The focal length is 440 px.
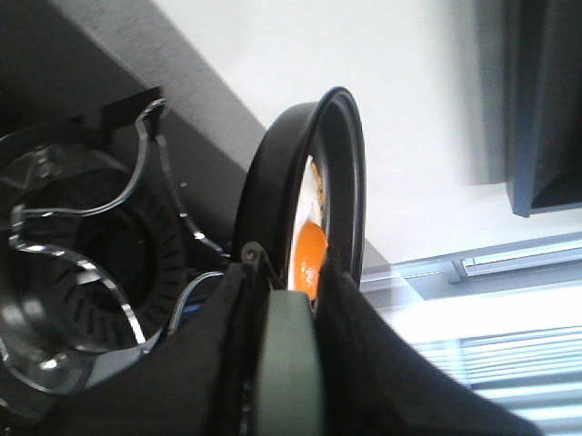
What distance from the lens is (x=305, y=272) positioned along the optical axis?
0.721ft

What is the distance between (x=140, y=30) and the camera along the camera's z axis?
1.371 ft

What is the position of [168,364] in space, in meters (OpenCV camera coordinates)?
(-0.019, 0.026, 0.070)

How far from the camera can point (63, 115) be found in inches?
12.06

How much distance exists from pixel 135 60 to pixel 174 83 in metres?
0.05

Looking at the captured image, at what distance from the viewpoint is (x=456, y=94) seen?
59.8 cm

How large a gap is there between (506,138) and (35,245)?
0.66 metres

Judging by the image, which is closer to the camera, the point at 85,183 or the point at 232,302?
the point at 232,302

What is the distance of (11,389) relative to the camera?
22.1 centimetres

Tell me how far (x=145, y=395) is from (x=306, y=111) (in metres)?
0.14

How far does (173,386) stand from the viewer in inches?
2.50

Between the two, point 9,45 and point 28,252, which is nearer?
point 28,252

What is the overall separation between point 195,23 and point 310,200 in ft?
1.00

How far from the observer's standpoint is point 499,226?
1073mm

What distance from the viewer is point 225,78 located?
54.6 centimetres

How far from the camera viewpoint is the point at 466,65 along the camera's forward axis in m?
0.55

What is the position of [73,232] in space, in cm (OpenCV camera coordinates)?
(-12.2, 1.9, 25.1)

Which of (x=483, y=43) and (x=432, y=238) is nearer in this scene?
(x=483, y=43)

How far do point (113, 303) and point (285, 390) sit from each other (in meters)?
0.21

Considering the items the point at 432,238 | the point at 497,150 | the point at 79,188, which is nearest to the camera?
the point at 79,188

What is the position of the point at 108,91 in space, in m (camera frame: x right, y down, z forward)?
(-0.144, -0.084, 0.352)

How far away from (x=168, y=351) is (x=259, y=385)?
0.81 inches

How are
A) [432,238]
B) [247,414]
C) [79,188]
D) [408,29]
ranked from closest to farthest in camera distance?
[247,414] < [79,188] < [408,29] < [432,238]
